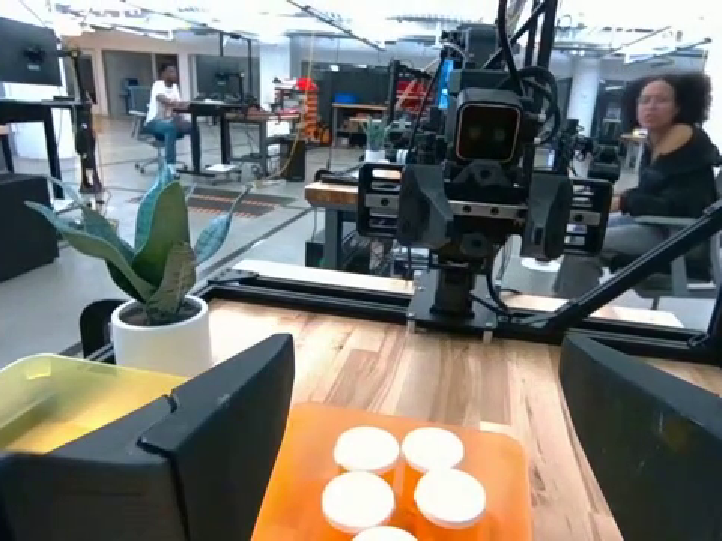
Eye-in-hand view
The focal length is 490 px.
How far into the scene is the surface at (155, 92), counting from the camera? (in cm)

502.7 cm or so.

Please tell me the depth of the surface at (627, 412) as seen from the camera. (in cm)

About 7.9 cm from the camera.

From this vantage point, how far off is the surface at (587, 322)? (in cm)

Maybe 68.6 cm.

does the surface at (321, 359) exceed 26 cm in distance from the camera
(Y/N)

Y

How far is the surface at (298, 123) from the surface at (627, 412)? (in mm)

Roughly 5168 mm.

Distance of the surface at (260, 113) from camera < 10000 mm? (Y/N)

Y

